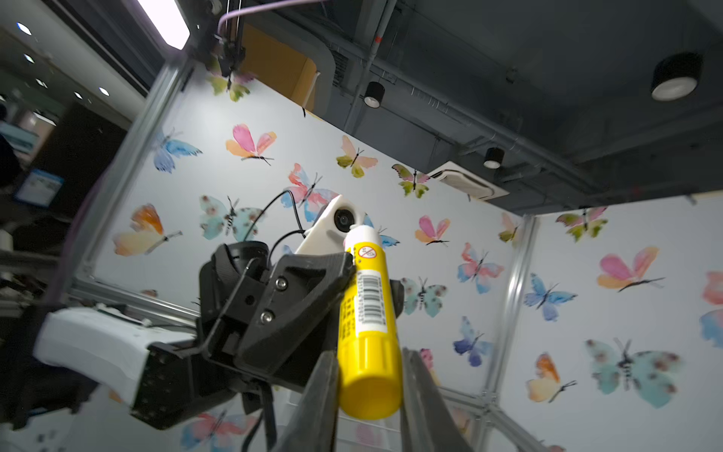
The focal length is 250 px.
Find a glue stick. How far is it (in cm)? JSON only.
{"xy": [367, 349], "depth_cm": 8.5}
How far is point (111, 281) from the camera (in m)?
0.530
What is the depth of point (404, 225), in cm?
74.8
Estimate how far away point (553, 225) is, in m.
0.746
